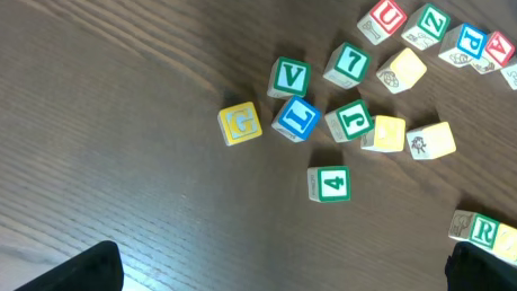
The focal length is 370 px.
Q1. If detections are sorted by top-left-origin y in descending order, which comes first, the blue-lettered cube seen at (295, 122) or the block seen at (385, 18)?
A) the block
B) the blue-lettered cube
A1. B)

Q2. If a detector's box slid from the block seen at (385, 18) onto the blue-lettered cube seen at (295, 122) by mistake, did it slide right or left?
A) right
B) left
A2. B)

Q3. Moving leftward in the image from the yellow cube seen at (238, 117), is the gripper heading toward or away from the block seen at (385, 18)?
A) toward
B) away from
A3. B)

